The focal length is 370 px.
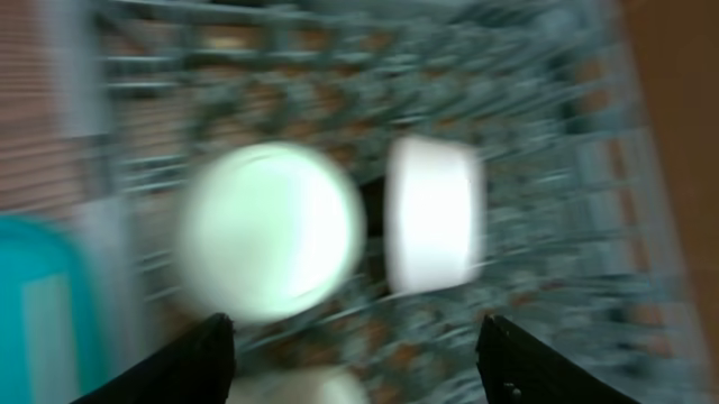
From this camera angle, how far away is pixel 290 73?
0.31 meters

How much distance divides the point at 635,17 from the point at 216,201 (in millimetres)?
610

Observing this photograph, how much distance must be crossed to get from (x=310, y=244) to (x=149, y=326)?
5.08 inches

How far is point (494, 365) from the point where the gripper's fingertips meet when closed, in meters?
0.03

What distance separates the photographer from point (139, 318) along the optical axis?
238 millimetres

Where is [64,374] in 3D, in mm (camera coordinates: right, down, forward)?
(-177, 106, 219)

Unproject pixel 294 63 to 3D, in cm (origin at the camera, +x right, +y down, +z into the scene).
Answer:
(-5.3, -11.8, 31.3)

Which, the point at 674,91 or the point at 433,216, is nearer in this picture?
the point at 433,216

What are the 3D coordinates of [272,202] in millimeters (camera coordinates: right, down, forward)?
(-46, 1, 202)

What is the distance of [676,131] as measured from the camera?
469mm

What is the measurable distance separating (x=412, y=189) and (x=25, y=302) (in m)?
0.24

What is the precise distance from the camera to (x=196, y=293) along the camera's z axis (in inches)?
7.60

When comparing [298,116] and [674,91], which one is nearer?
[298,116]

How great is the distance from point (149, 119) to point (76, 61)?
0.06 m

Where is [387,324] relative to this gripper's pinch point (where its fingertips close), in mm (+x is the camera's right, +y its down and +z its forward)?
(27, 74, 222)

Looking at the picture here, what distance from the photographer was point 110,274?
235 millimetres

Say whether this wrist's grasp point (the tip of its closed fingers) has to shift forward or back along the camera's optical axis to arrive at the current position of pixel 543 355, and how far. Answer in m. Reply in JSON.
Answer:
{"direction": "back", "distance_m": 0.026}

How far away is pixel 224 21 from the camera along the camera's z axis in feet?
0.96

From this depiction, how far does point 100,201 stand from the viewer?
24.2cm

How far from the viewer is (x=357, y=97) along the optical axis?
0.34 meters

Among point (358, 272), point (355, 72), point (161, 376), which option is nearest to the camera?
point (161, 376)

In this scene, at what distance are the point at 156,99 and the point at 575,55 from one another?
0.51 metres

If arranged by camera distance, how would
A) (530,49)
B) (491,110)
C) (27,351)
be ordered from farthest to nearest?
(530,49) > (491,110) > (27,351)

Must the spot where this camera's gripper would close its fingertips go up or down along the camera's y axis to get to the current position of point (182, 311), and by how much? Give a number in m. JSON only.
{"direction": "down", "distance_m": 0.043}

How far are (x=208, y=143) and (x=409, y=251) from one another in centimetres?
17.1

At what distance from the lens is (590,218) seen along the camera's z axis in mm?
436

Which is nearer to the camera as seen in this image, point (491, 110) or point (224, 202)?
point (224, 202)
